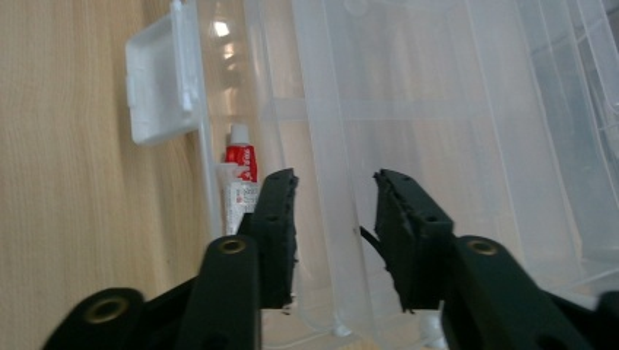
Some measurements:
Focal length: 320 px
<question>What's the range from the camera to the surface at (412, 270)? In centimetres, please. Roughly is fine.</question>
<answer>8 centimetres, roughly.</answer>
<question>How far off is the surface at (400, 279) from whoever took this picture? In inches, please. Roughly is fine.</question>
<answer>Close to 3 inches.</answer>
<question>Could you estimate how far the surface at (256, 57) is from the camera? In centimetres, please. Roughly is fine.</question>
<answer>About 29 centimetres.</answer>
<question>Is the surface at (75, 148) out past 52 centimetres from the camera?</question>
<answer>no</answer>
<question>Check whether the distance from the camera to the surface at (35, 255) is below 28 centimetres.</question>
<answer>yes</answer>
